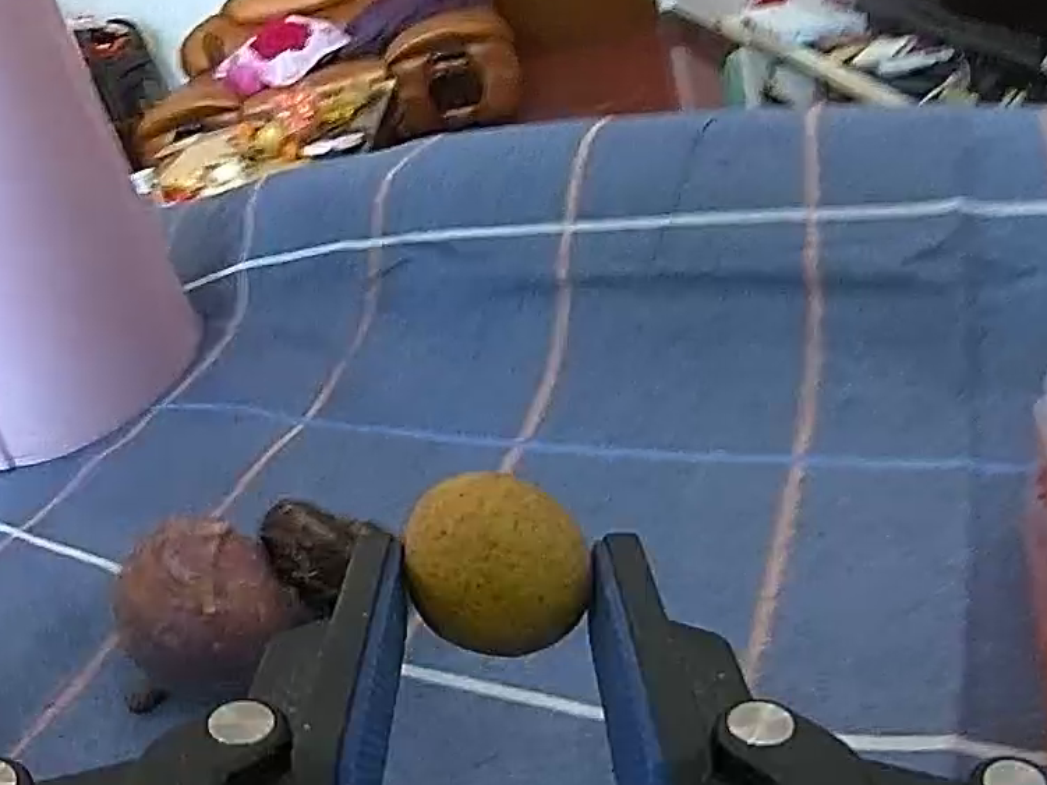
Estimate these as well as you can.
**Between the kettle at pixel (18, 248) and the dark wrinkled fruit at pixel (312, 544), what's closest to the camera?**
The dark wrinkled fruit

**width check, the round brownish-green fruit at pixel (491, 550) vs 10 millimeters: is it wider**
Yes

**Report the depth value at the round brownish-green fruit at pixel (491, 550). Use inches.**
4.4 inches

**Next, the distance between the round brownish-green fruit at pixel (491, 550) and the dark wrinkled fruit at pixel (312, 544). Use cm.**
11.4 centimeters

